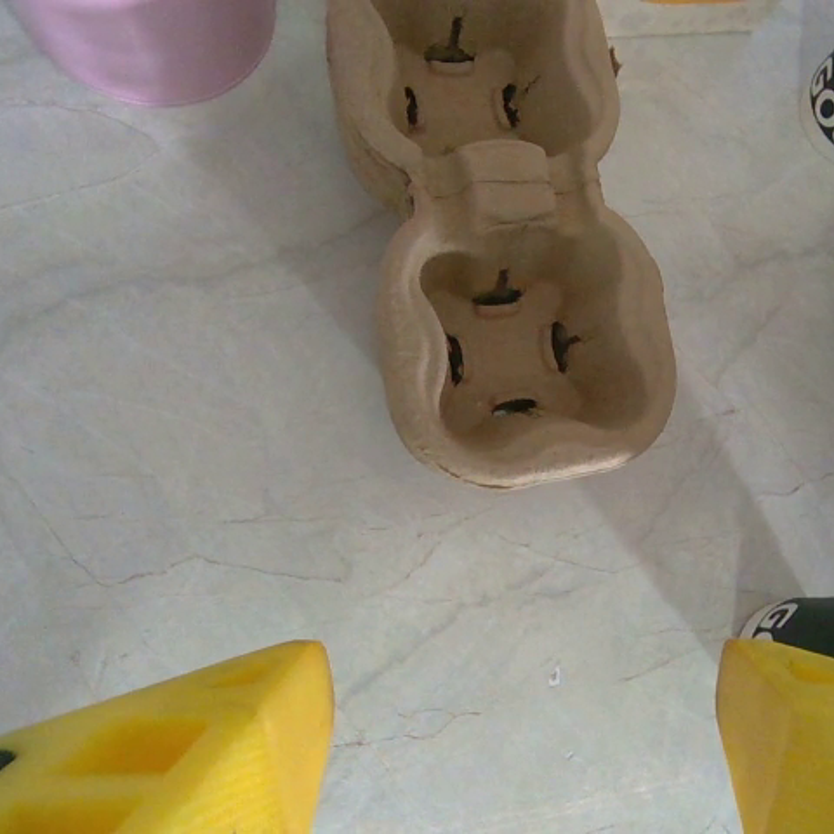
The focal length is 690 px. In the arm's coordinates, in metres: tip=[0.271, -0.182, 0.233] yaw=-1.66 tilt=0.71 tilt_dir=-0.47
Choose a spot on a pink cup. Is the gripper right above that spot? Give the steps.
Pink cup: pixel (158, 52)
Where the gripper would land: (371, 596)
Offset right in the picture ≈ -0.094 m
Offset up in the picture ≈ 0.214 m
Picture right, in the arm's axes = (cos(yaw), sin(yaw)) = (cos(-1.66), sin(-1.66)) = (-0.089, -0.996)
Picture up, in the arm's axes = (-sin(yaw), cos(yaw)) = (0.996, -0.089)
Move = offset right × picture right + offset up × picture up = -0.094 × (-0.089, -0.996) + 0.214 × (0.996, -0.089) = (0.222, 0.075) m
Goal = tip + move = (0.271, -0.182) + (0.222, 0.075) = (0.493, -0.107) m
Length of the move = √(0.222² + 0.075²) = 0.234 m
Lined up (within 0.02 m)? 0.234 ≥ 0.02, so no
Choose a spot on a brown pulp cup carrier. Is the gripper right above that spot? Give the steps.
Brown pulp cup carrier: pixel (525, 337)
Where the gripper would land: (371, 596)
Offset right in the picture ≈ 0.058 m
Offset up in the picture ≈ 0.108 m
Picture right, in the arm's axes = (cos(yaw), sin(yaw)) = (cos(-1.66), sin(-1.66)) = (-0.089, -0.996)
Picture up, in the arm's axes = (-sin(yaw), cos(yaw)) = (0.996, -0.089)
Move = offset right × picture right + offset up × picture up = 0.058 × (-0.089, -0.996) + 0.108 × (0.996, -0.089) = (0.102, -0.067) m
Goal = tip + move = (0.271, -0.182) + (0.102, -0.067) = (0.373, -0.249) m
Length of the move = √(0.102² + (-0.067)²) = 0.122 m
Lined up (within 0.02 m)? 0.122 ≥ 0.02, so no
